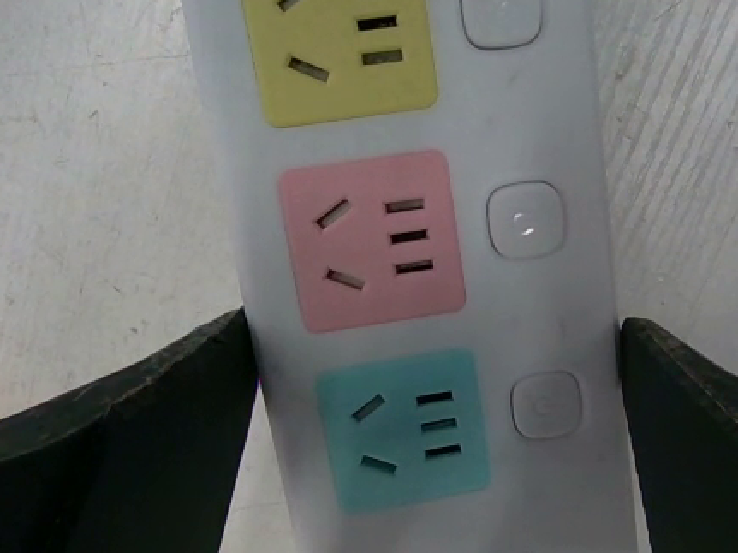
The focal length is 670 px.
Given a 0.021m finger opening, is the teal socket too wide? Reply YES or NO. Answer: YES
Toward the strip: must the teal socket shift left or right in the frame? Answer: right
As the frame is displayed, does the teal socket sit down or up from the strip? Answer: down
